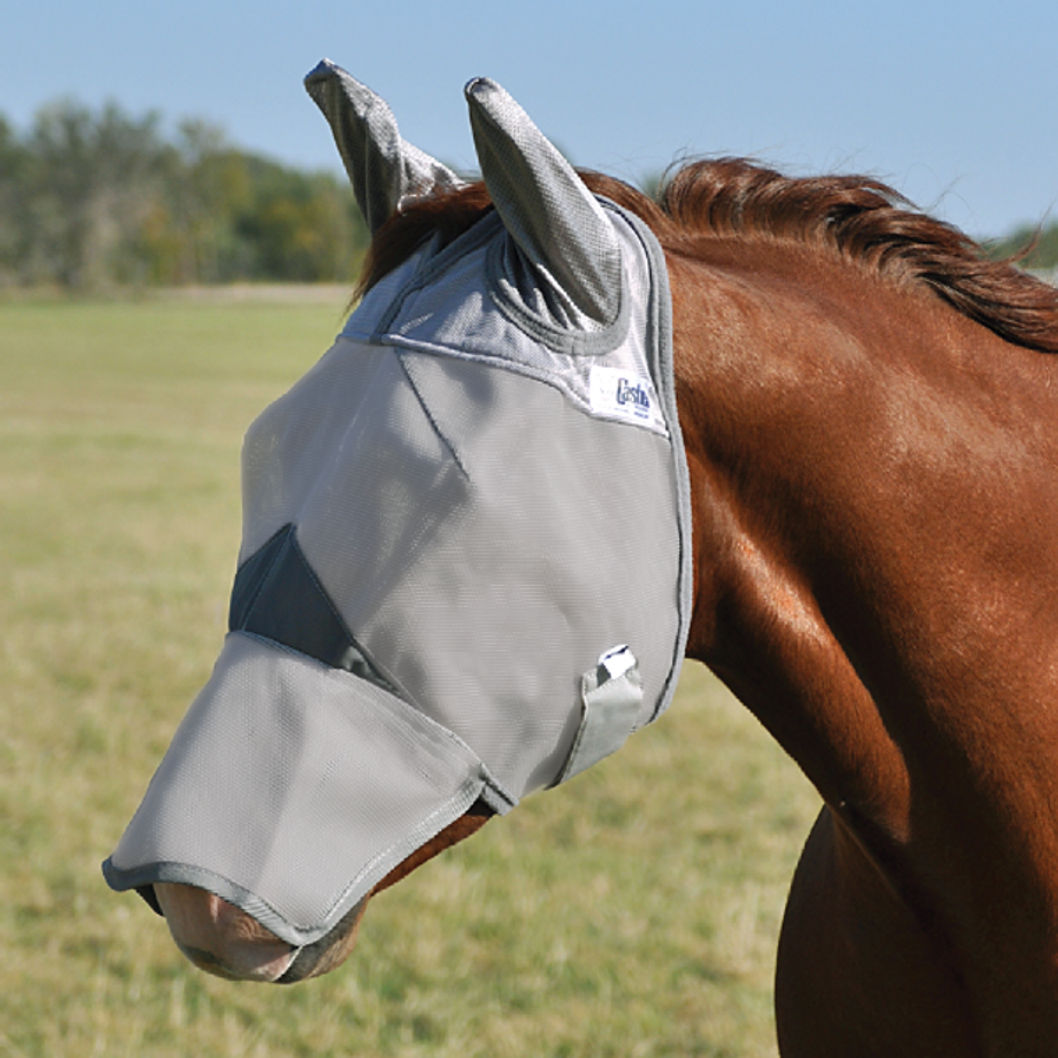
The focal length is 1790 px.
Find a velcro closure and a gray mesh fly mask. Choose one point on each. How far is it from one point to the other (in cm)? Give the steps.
Velcro closure: at (606, 710), depth ≈ 131.7 cm
Gray mesh fly mask: at (439, 543), depth ≈ 125.5 cm
Gap across the image ≈ 17.2 cm
Depth gap = 131.7 − 125.5 = 6.2 cm
Distance = √(gap across the image² + depth gap²) = √(17.2² + 6.2²) = 18.3 cm
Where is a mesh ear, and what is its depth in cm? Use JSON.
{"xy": [545, 203], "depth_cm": 123.4}
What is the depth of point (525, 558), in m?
1.263
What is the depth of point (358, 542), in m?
1.262
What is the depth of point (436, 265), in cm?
133.9
